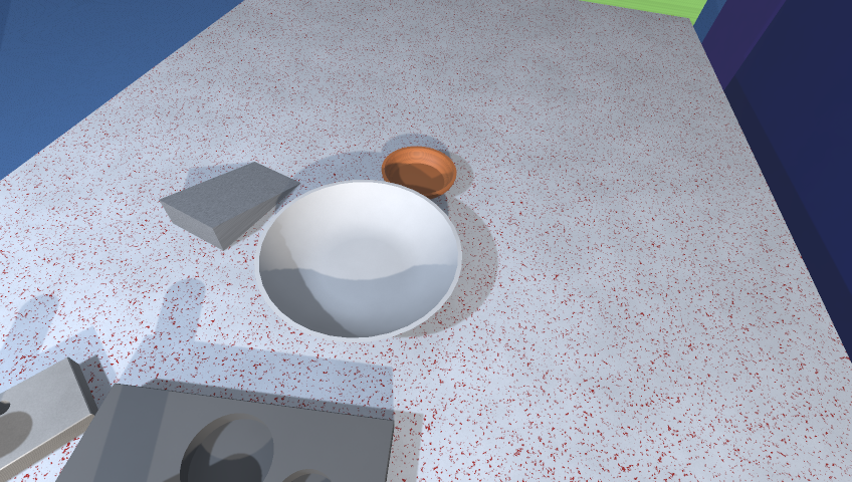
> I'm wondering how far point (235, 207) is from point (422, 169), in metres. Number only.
0.16
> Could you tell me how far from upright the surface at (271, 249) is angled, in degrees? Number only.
38
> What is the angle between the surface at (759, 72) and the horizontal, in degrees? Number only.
90
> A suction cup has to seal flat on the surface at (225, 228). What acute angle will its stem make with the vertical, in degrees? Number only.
89
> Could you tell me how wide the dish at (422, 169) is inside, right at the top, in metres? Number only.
0.06
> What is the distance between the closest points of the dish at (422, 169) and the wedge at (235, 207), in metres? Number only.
0.07
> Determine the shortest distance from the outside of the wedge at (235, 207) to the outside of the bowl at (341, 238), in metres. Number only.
0.03
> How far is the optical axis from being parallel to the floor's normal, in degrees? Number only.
40
